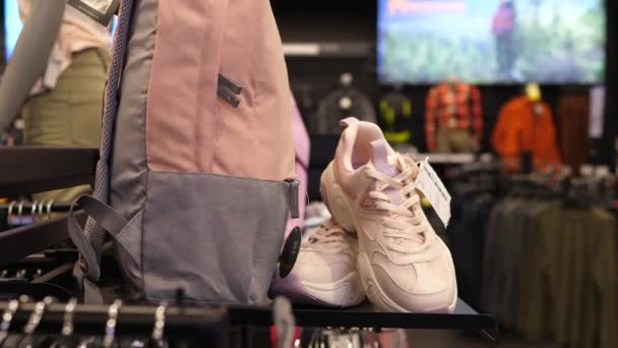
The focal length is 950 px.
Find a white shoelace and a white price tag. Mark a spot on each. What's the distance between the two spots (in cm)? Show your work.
White shoelace: at (402, 213), depth ≈ 104.4 cm
White price tag: at (434, 190), depth ≈ 109.8 cm
Difference across the image ≈ 4.9 cm
Depth difference = 109.8 − 104.4 = 5.4 cm
Total distance = √(difference across the image² + depth difference²) = √(4.9² + 5.4²) = 7.3 cm
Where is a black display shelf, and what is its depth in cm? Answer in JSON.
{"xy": [374, 317], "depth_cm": 98.7}
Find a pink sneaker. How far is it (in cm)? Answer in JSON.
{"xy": [387, 224], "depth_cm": 103.1}
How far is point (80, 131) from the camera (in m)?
1.446
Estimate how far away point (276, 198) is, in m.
0.990
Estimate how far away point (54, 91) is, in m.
1.451
